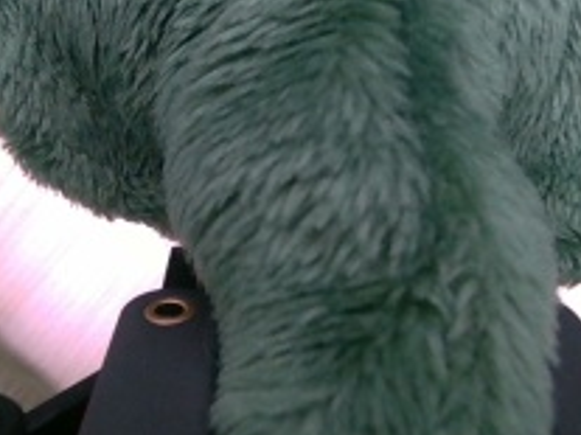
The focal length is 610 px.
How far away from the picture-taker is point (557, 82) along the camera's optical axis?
0.245 feet

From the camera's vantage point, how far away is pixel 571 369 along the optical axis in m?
0.071

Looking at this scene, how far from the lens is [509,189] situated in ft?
0.212

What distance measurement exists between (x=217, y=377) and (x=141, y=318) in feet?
0.049

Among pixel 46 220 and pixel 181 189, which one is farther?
pixel 46 220

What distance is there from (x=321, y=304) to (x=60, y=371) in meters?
0.246

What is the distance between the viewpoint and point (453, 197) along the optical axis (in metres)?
0.062

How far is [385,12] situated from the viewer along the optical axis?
0.063m

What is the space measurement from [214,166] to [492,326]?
0.106 ft

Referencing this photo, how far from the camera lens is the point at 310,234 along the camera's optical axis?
6.2 centimetres

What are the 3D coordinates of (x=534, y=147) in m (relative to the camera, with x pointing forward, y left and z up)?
(0.077, -0.030, 0.009)

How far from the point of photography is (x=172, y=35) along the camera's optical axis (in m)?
0.067

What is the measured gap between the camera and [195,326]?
78 millimetres

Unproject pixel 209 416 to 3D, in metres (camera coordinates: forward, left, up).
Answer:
(0.064, 0.009, -0.021)

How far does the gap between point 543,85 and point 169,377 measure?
0.183 ft

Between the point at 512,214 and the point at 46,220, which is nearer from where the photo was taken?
the point at 512,214

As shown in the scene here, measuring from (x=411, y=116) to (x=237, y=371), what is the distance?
32 millimetres

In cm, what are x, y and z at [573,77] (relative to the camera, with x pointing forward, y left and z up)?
(7.5, -3.5, 1.7)

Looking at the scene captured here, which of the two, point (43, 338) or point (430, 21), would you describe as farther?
point (43, 338)

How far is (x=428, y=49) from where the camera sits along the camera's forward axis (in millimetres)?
64

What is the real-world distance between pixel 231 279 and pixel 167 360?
0.046ft
